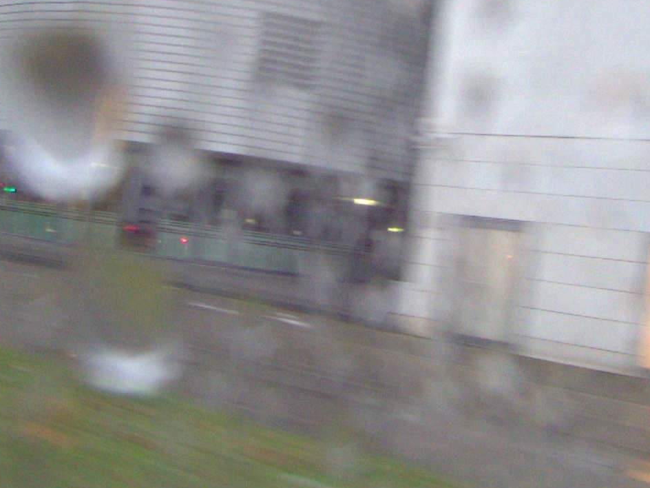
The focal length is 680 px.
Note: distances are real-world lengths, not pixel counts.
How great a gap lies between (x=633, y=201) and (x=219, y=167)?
14.0 m

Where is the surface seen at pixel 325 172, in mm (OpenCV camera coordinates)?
(34, -2138, 21308)

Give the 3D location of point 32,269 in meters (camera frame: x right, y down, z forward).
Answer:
(-6.82, 0.58, 16.11)

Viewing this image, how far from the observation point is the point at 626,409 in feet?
25.7

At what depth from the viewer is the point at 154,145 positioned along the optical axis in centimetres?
2017

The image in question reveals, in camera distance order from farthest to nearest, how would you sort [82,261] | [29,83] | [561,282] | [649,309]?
1. [29,83]
2. [82,261]
3. [561,282]
4. [649,309]

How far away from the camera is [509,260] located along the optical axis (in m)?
11.5

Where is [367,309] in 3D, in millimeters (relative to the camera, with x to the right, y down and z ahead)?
(951, 1399, 15101)

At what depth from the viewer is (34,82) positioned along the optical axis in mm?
21424

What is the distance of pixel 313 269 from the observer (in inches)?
860

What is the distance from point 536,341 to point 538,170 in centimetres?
274

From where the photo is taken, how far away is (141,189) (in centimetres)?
7658

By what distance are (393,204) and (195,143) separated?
6.92m

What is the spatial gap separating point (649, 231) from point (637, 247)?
0.28 m

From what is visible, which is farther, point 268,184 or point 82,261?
point 268,184

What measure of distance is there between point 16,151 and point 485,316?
18903 mm

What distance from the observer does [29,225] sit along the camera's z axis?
2857 centimetres

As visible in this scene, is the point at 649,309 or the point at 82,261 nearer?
the point at 649,309

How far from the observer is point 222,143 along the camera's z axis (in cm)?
2000

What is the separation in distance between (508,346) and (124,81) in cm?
1421

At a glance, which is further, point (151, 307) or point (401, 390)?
point (151, 307)

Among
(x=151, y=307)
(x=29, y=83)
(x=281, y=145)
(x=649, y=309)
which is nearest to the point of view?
(x=649, y=309)

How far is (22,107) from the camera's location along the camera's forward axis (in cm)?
2154
